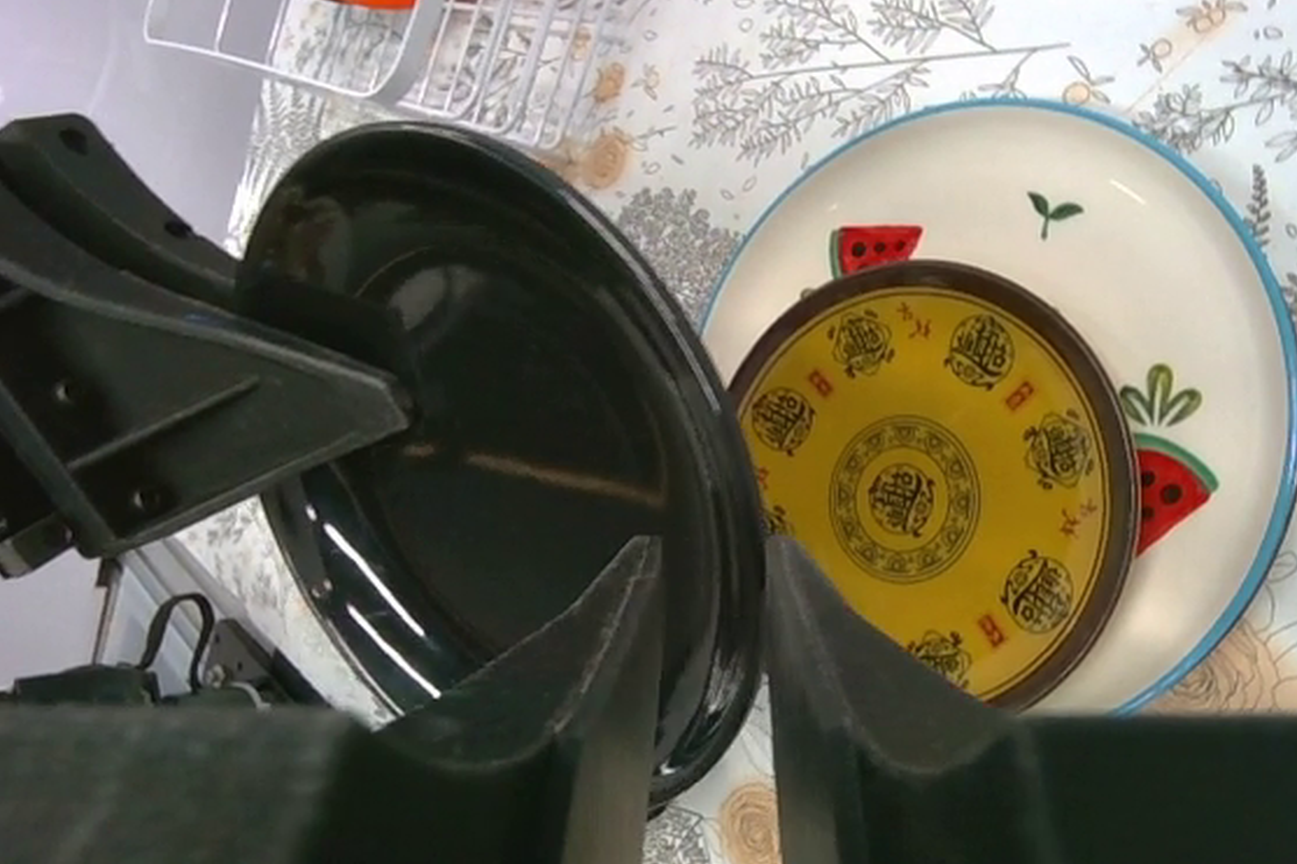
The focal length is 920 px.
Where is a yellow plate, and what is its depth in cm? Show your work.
Pixel: (937, 434)
Edge pixels: (794, 306), (1111, 608)
Size in the image = √((1111 − 794)² + (608 − 306)²) = 438 px
Actual size ≈ 14.2 cm
Distance from the camera = focal length × actual size / size in the image = 920 × 14.2 / 438 = 29.8 cm
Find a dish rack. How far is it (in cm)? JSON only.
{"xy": [497, 57], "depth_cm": 50.5}
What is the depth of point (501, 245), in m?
0.176
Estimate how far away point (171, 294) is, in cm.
20.8
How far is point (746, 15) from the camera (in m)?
0.395
